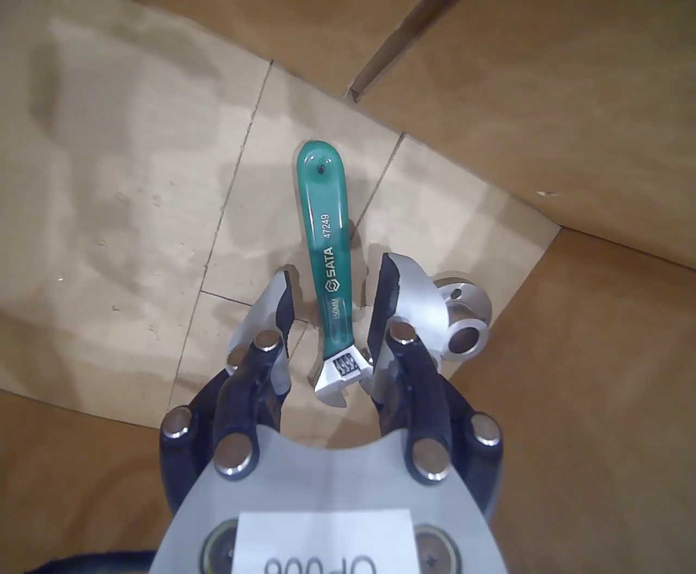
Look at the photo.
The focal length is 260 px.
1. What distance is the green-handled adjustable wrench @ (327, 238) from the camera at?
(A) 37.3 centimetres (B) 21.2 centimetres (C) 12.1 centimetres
(C)
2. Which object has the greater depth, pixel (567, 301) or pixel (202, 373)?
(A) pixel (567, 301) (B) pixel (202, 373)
(B)
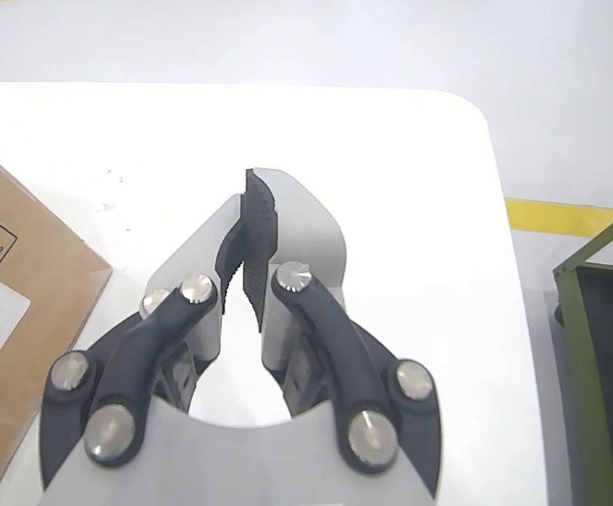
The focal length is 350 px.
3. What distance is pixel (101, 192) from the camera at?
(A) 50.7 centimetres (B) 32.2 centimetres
(B)
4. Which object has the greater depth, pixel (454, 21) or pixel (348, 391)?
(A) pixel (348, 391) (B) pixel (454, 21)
(B)
